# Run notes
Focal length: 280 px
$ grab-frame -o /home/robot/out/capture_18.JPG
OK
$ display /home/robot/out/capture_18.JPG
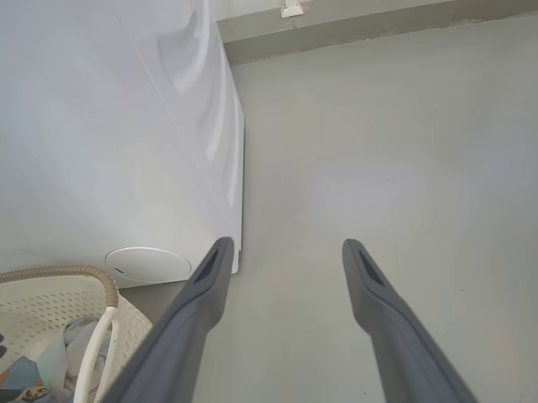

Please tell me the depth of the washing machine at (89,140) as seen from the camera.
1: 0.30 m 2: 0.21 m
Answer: 2
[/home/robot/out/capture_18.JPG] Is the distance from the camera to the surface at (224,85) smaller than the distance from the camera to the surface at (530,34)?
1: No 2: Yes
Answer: 2
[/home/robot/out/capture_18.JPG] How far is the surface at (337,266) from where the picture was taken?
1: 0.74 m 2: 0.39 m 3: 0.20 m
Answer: 2
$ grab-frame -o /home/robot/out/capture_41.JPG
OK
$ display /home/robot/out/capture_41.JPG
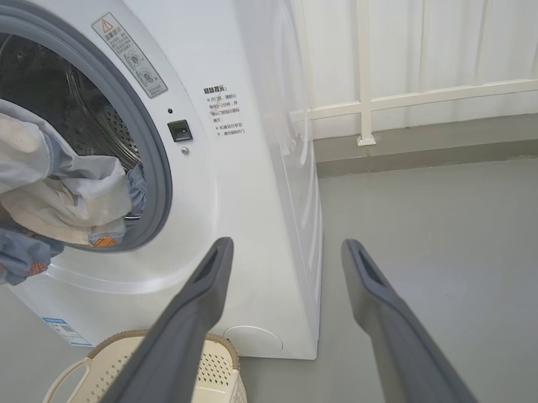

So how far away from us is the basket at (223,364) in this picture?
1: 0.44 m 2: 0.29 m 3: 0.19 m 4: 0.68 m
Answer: 1
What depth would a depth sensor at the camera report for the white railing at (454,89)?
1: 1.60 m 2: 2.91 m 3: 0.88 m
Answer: 3
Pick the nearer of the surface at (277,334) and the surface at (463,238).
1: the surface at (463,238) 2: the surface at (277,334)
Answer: 2
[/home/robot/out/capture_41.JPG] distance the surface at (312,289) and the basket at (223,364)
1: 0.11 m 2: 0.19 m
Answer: 2
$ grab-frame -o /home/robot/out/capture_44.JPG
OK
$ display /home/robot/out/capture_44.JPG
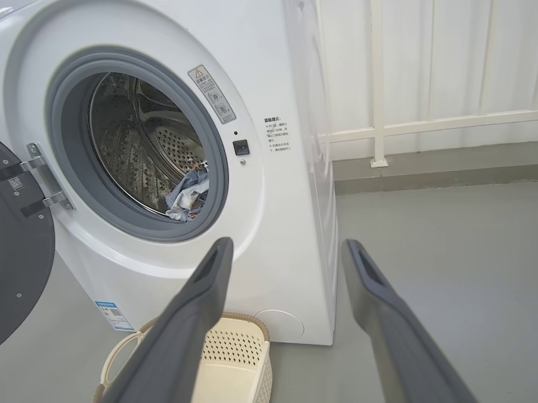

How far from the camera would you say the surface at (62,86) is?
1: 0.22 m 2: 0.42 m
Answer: 2
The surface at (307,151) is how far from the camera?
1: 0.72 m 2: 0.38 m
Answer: 2
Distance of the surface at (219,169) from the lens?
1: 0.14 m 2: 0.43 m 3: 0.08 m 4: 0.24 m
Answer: 2
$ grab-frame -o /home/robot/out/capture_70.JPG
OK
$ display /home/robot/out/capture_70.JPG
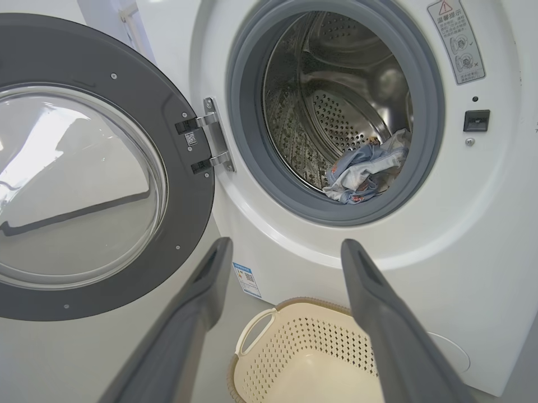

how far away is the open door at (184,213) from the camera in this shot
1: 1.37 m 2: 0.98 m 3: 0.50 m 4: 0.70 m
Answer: 3
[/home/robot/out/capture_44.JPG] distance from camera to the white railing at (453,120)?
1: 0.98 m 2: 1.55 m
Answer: 1
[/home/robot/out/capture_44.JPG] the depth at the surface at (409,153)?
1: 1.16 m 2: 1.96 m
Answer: 1
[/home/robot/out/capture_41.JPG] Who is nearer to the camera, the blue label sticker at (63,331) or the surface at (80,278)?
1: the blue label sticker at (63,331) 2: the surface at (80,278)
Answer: 2
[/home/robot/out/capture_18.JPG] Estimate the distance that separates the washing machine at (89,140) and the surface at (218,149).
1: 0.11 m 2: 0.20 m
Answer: 2
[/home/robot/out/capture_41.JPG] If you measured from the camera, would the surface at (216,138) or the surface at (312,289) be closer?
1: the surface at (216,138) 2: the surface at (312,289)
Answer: 1
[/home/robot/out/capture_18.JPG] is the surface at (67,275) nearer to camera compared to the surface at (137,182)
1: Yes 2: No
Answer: 2
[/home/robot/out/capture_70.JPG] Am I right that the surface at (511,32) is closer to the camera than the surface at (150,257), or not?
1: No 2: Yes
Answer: 2
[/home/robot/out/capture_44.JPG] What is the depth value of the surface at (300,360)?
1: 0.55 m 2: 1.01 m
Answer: 1
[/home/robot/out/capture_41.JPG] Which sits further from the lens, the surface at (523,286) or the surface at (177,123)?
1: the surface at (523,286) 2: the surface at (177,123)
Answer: 1
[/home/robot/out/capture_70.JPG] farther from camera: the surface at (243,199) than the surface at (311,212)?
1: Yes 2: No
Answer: 1
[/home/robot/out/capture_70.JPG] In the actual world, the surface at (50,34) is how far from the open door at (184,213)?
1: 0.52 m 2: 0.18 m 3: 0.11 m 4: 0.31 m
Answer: 4
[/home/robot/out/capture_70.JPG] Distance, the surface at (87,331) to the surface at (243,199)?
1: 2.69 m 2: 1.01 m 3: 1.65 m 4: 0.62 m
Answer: 4
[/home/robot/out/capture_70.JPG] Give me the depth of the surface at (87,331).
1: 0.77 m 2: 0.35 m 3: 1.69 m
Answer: 1
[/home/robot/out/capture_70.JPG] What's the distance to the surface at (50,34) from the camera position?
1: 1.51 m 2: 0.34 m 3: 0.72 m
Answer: 2
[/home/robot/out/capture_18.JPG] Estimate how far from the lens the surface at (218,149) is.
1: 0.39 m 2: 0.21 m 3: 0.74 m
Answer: 1
